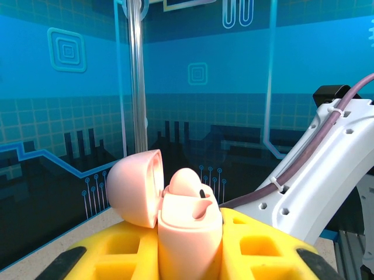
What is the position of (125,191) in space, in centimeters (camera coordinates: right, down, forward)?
(-1.8, 1.5, 6.6)

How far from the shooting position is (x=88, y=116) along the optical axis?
2.436ft

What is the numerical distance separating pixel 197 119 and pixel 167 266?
776 mm

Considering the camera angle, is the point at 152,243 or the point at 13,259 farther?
the point at 13,259

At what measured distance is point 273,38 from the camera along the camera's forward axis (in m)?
0.661

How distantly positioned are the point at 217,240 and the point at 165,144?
86.2 centimetres

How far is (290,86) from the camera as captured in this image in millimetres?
665

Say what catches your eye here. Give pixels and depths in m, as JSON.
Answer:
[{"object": "pink charging case", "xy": [188, 234], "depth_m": 0.061}]

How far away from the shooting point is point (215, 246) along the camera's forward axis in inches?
2.48

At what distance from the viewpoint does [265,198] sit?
19.4cm

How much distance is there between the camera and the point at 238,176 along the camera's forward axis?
2.621 feet

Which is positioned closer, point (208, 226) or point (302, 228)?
point (208, 226)

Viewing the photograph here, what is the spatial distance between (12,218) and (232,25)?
0.819m

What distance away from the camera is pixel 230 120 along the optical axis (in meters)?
0.773

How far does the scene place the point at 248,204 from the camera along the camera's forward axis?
0.200 m

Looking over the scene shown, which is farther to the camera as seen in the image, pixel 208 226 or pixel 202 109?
pixel 202 109

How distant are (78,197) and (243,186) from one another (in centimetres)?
55.3

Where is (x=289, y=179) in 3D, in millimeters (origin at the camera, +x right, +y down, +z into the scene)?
(88, 34, 193)
